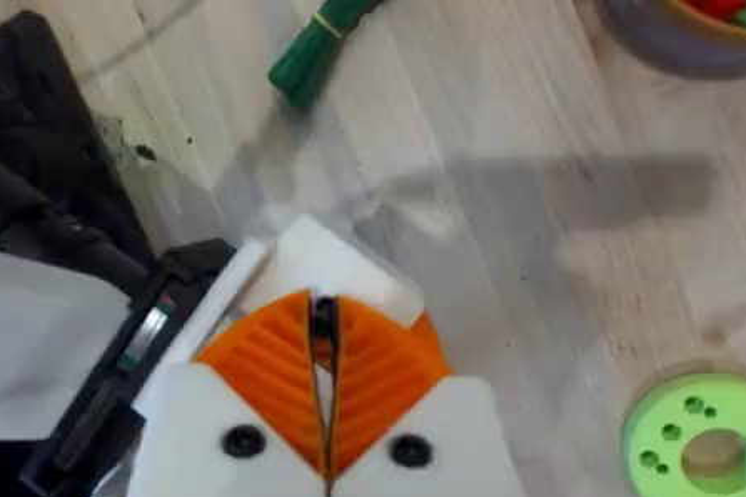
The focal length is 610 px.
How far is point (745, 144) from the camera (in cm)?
31.9
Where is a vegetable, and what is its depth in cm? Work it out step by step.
Position in the image: (321, 42)
Opposite edges: (301, 30), (336, 54)
Span in pixels = √((336 - 301)² + (54 - 30)²) = 42 px
Actual span ≈ 2.4 cm
Depth = focal length · actual span / span in pixels = 610 · 2.4 / 42 = 34.9 cm
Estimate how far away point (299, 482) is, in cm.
11.9
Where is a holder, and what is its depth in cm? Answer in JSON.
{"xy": [331, 259], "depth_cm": 19.6}
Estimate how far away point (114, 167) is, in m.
0.403
